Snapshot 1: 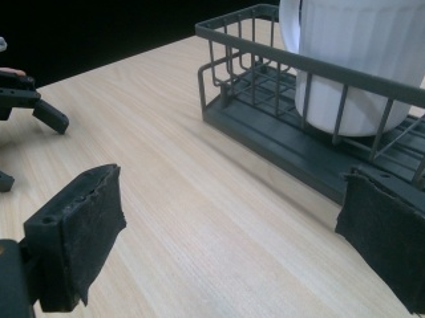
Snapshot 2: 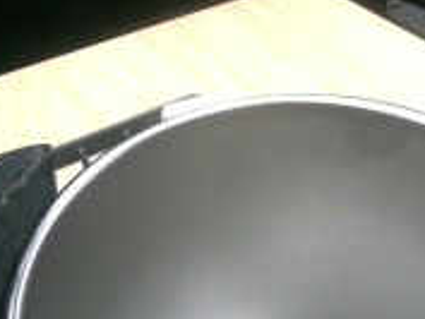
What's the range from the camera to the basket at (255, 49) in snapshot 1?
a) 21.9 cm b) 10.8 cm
a
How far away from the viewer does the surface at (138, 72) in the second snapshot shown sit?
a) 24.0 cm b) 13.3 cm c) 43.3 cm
c
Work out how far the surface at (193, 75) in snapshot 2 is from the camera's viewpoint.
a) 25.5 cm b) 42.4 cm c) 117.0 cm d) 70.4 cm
b
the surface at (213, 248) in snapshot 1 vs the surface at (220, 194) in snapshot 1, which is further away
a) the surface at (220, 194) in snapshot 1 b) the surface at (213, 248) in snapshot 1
a
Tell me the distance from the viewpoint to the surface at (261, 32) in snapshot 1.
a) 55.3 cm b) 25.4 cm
a
